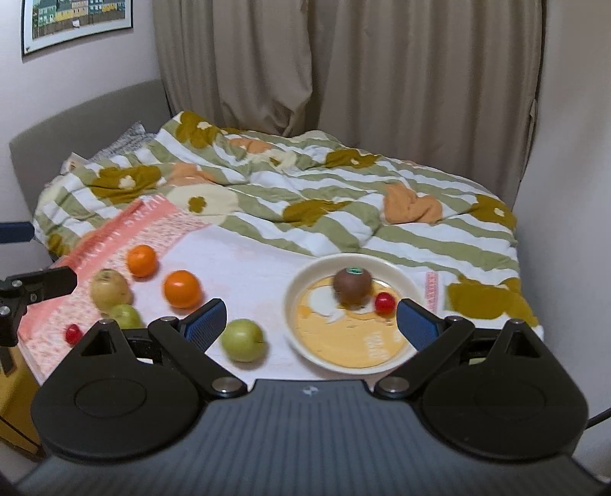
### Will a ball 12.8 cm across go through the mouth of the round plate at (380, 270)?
Yep.

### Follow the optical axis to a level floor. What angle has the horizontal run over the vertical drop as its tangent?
51°.

